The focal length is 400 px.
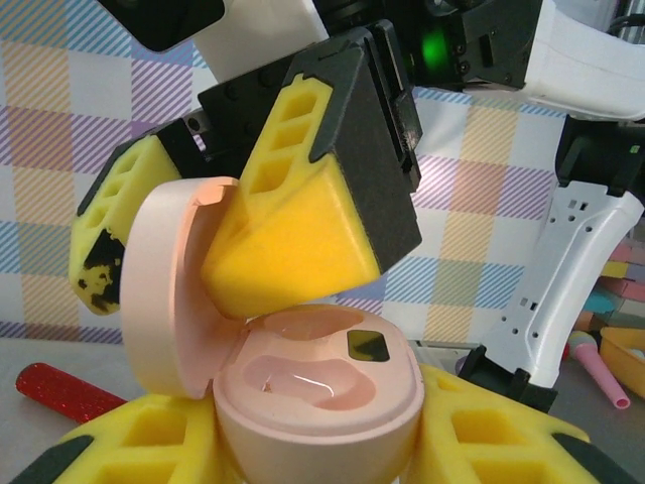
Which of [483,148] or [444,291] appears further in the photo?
[444,291]

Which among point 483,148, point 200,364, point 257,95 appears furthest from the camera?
point 483,148

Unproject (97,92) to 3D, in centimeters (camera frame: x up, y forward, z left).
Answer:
(22.5, 58.5, 32.7)

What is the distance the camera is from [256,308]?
83 mm

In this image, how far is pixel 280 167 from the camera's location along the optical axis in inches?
3.49

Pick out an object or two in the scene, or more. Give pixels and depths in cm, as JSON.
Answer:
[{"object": "charging case", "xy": [324, 409], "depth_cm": 6.3}]

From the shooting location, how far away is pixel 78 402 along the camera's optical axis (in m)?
0.442

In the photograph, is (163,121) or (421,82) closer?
(421,82)

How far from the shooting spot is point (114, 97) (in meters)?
0.589

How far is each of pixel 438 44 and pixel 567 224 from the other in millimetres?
260

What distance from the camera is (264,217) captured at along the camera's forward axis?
0.259ft

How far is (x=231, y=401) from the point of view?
2.57 inches

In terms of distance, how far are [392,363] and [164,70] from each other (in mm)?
631

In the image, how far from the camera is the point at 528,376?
36.1cm

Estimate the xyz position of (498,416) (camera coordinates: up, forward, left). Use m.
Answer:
(-0.030, 0.068, -0.032)

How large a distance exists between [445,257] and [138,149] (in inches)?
25.43

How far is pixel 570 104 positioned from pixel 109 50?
0.593 m

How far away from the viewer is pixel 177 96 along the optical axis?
598 mm
